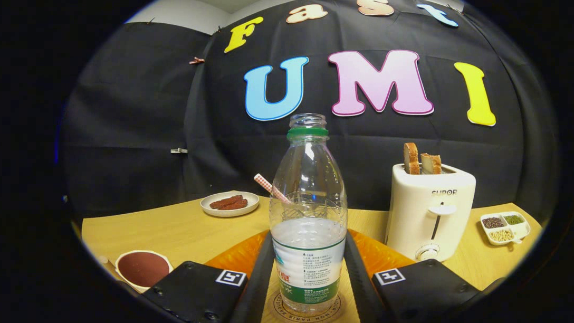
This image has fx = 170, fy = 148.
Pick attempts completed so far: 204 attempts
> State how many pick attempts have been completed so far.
204 pick attempts have been completed so far.
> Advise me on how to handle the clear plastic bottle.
Grip it gently around the middle and keep it upright, since it is open at the top and thin plastic can crush.
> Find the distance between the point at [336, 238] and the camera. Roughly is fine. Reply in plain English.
The z-distance from the camera to the point at [336, 238] is 10 cm.
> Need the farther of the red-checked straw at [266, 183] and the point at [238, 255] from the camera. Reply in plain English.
As for the red-checked straw at [266, 183] and the point at [238, 255], the farther away is the red-checked straw.
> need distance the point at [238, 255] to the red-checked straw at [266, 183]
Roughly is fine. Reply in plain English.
Measured in 3D, the distance from the point at [238, 255] to the red-checked straw at [266, 183] is 20 cm.
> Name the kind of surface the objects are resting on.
A light wooden tabletop.
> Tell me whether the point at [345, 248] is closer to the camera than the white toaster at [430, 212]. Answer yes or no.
Yes.
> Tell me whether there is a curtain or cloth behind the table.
Yes, a black one.
